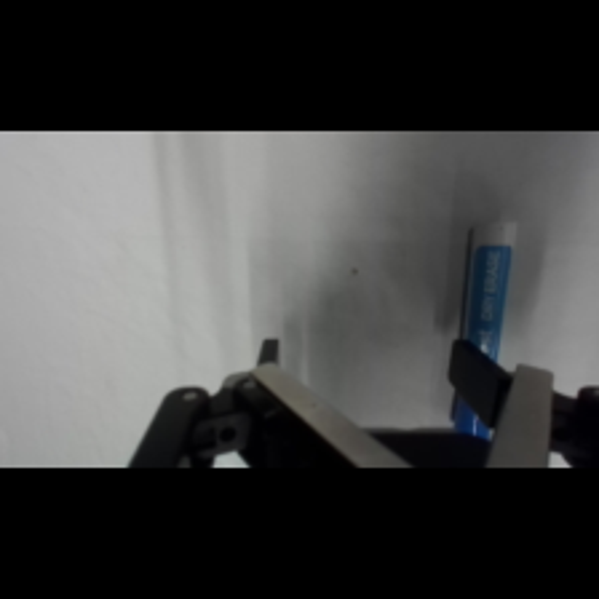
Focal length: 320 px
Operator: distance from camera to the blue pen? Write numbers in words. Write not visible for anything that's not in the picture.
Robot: one hundred sixty-two millimetres
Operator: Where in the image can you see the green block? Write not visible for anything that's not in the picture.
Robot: not visible
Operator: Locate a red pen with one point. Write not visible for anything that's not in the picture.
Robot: not visible
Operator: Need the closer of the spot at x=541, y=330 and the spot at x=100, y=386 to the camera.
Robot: the spot at x=541, y=330
